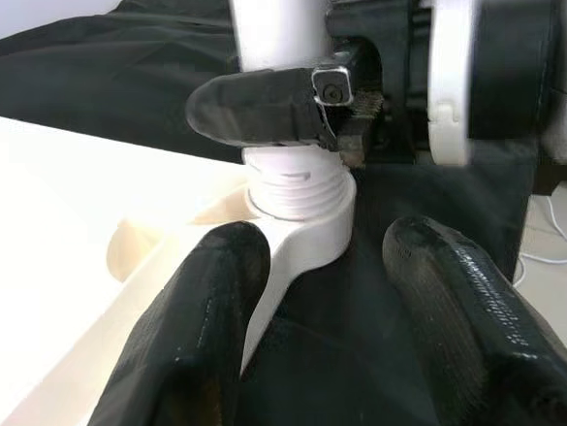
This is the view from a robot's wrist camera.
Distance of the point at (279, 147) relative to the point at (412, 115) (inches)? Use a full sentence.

The distance separating the point at (412, 115) and the point at (279, 147) is roughly 2.4 in.

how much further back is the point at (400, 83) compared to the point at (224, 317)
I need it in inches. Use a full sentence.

In this image, the point at (400, 83) is behind the point at (224, 317) by roughly 1.7 in.

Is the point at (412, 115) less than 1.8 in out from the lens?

No

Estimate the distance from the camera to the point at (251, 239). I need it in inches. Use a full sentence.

The point at (251, 239) has a depth from the camera of 3.7 in.

